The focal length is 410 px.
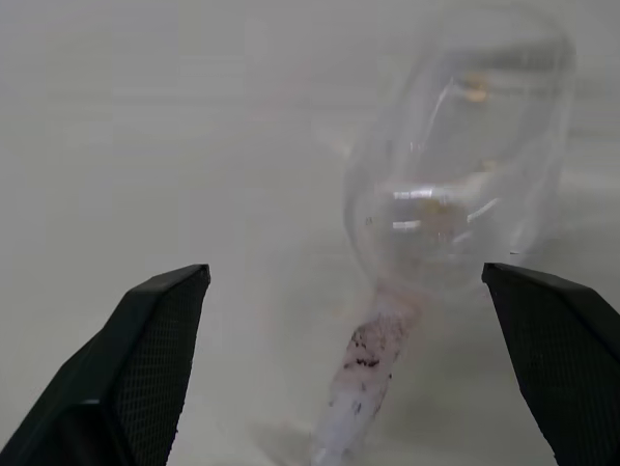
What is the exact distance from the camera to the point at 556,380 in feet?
0.241

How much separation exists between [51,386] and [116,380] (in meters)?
0.010

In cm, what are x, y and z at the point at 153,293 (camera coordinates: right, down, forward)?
(-2.9, 1.1, 7.4)

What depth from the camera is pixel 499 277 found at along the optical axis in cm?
9.6

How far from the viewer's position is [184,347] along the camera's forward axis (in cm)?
8.2

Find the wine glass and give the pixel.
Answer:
[452, 166]

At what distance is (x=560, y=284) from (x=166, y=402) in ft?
0.251

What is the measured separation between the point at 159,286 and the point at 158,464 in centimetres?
3.1

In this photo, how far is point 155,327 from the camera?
68 millimetres

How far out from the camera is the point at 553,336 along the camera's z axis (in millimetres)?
75

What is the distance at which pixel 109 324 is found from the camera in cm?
6.6

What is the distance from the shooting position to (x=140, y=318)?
0.067 meters

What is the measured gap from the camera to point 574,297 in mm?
73

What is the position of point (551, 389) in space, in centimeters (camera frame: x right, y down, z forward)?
(4.4, 2.9, 7.5)

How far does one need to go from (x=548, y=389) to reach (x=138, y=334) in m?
0.073
